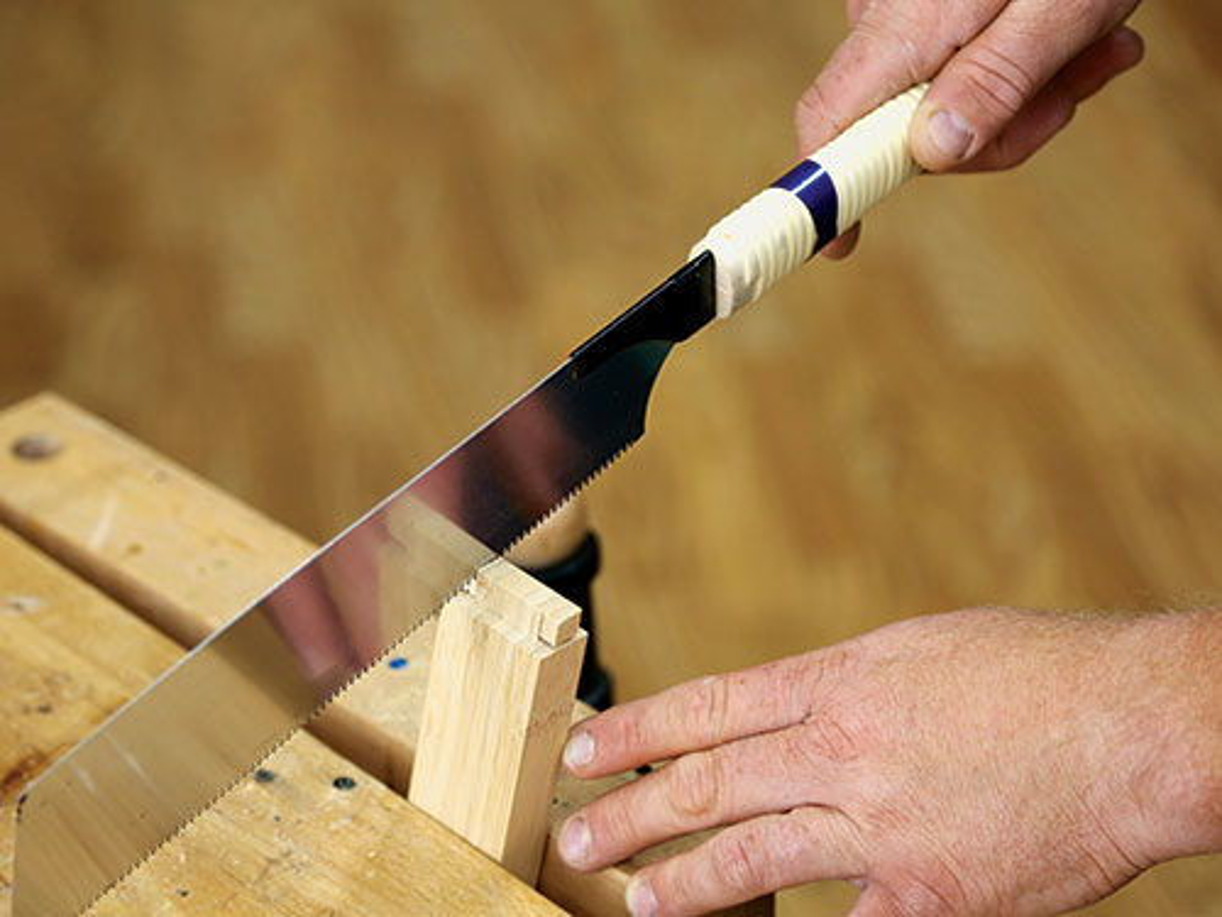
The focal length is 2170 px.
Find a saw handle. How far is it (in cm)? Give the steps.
Pixel: (812, 204)
Edge pixels: (717, 284), (927, 86)
Size in the image = sqrt((927 - 717)^2 + (284 - 86)^2) = 289 px
Real size: about 9.5 cm
Depth = focal length * real size / size in the image = 2170 * 9.5 / 289 = 71.3 cm
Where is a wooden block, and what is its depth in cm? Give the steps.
Pixel: (499, 715)
Edge pixels: (485, 852), (512, 566)
Size in the image = sqrt((512 - 485)^2 + (852 - 566)^2) = 287 px
Real size: about 8.8 cm
Depth = focal length * real size / size in the image = 2170 * 8.8 / 287 = 66.5 cm
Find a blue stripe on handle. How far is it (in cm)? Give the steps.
Pixel: (815, 199)
Edge pixels: (800, 162), (832, 238)
Size in the image = sqrt((832 - 800)^2 + (238 - 162)^2) = 82 px
Real size: about 2.7 cm
Depth = focal length * real size / size in the image = 2170 * 2.7 / 82 = 71.5 cm
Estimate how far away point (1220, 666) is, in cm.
64.3
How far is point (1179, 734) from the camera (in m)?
0.639
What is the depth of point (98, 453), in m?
0.836
